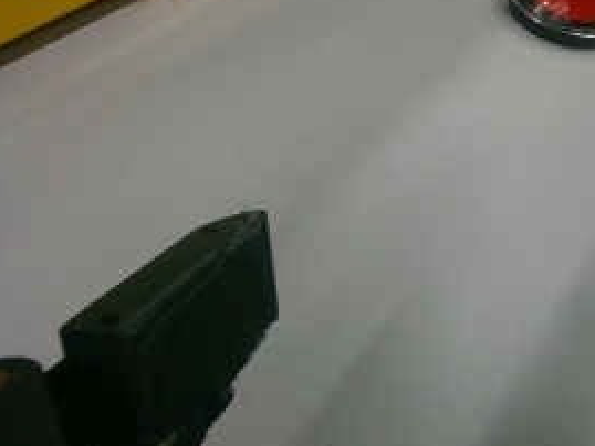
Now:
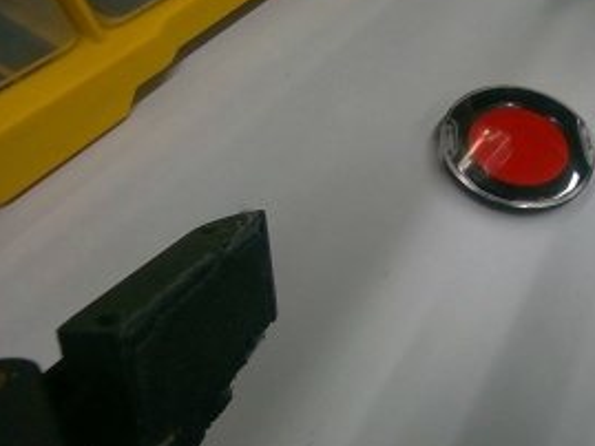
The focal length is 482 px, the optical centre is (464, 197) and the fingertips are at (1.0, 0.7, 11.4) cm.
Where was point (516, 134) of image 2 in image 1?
out of view
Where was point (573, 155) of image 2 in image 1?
out of view
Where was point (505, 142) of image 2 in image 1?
out of view
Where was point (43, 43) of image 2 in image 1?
out of view
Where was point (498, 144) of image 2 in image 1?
out of view
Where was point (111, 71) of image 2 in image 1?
out of view
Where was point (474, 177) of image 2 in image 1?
[536, 12]
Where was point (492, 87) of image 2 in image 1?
out of view
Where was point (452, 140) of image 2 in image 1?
out of view
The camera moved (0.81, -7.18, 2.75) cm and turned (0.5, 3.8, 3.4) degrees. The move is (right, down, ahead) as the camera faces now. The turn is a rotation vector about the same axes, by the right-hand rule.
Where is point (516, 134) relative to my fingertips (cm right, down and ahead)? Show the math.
Same point in image 1: out of view, so can't triangulate
Depth by eye ≈ 19.4 cm
Right of the camera = (x − centre x) × depth / focal length = (516 − 464) × 19.4 / 482 = 2.1 cm
Down from the camera = (y − centre y) × depth / focal length = (134 − 197) × 19.4 / 482 = -2.5 cm
Offset = (right, down, depth) − fingertips = (2.1, -2.5, 19.4) − (1.0, 0.7, 11.4) = (1.1, -3.2, 8.0) cm
Between the fingers? no
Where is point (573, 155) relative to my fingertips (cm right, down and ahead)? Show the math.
Same point in image 1: out of view, so can't triangulate
Depth by eye ≈ 19.2 cm
Right of the camera = (x − centre x) × depth / focal length = (573 − 464) × 19.2 / 482 = 4.3 cm
Down from the camera = (y − centre y) × depth / focal length = (155 − 197) × 19.2 / 482 = -1.7 cm
Offset = (right, down, depth) − fingertips = (4.3, -1.7, 19.2) − (1.0, 0.7, 11.4) = (3.3, -2.4, 7.8) cm
Between the fingers? no
